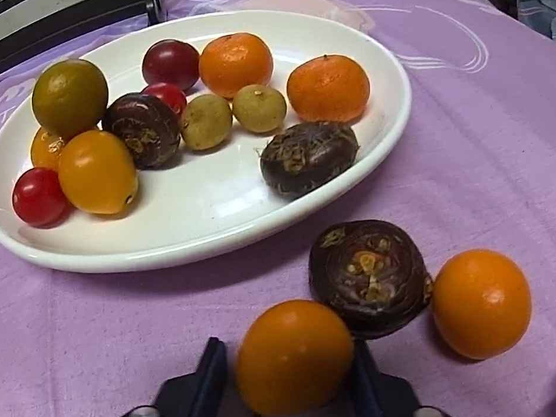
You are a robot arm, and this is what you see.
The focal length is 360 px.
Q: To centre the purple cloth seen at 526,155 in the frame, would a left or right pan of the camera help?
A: Right
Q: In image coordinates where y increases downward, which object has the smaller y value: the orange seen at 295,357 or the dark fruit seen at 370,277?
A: The dark fruit
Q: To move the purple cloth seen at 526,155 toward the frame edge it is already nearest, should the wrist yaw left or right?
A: Left
